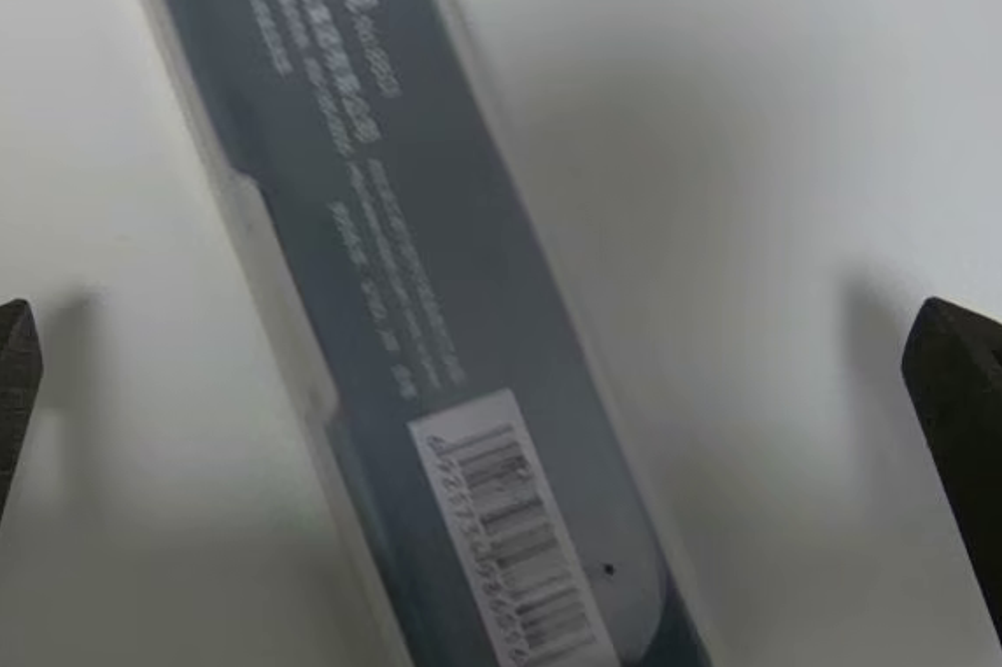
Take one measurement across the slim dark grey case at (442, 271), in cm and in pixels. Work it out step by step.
Physical span ≈ 3.7 cm
Endpoints: (268, 339), (539, 234)
Apparent span = √((539 − 268)² + (339 − 234)²) = 291 px
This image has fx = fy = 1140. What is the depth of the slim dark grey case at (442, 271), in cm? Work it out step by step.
Distance = focal length × physical span ÷ apparent span = 1140 × 3.7 ÷ 291 = 14.5 cm
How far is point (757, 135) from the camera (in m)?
0.172
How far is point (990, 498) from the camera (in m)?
0.101
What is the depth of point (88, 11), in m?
0.159
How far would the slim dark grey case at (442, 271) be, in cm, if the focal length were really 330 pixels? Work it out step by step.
Distance = focal length × physical span ÷ apparent span = 330 × 3.7 ÷ 291 = 4.2 cm
